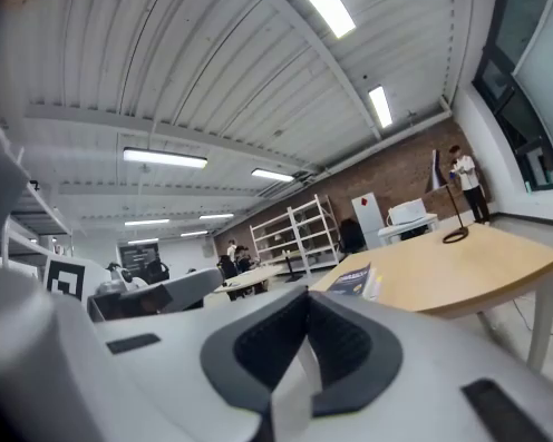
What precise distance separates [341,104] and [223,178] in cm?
307.9

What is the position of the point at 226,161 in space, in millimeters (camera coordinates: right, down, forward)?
(-1037, -1183, 3289)

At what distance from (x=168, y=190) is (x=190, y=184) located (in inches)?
20.10

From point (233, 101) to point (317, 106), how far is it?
4.191 feet

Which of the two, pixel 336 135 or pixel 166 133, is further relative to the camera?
pixel 336 135

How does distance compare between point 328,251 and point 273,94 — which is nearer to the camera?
point 273,94

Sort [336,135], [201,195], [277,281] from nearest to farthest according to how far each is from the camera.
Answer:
[336,135], [201,195], [277,281]

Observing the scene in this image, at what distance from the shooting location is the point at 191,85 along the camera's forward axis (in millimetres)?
1451

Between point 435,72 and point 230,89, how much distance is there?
3302 mm

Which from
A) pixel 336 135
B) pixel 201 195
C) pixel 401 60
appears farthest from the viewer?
pixel 201 195

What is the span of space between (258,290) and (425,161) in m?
4.26

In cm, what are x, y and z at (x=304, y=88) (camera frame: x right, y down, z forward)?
(32.4, -177.4, 182.3)

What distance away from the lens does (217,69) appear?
1352mm

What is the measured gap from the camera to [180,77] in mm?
1312

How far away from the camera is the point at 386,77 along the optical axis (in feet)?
5.33

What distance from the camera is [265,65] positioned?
1.40 m

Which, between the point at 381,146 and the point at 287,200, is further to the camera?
the point at 287,200

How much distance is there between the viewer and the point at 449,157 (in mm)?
2329

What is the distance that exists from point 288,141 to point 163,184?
2.87 m

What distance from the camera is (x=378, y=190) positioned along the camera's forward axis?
11.975 feet

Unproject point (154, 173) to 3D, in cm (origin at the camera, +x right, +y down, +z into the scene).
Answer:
(-240.2, -86.6, 290.2)

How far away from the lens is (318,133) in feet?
9.73

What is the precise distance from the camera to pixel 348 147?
3.83 meters
